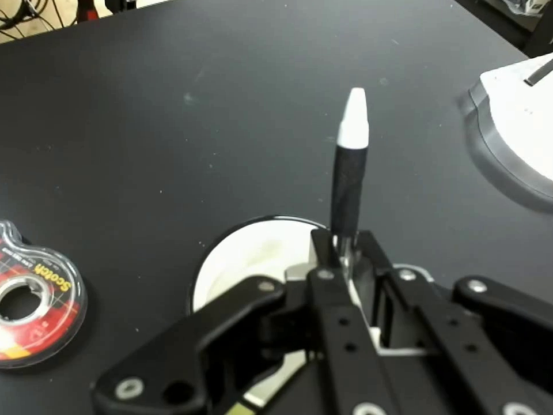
depth at the pen at (350, 178): 150mm
greater camera distance (the red tape dispenser at (22, 306), pixel (163, 117)): pixel (163, 117)
range to pixel (101, 230): 275mm
less depth (pixel (57, 365) vs pixel (367, 223)): pixel (57, 365)
farther item, pixel (478, 115) vs pixel (478, 193): pixel (478, 115)
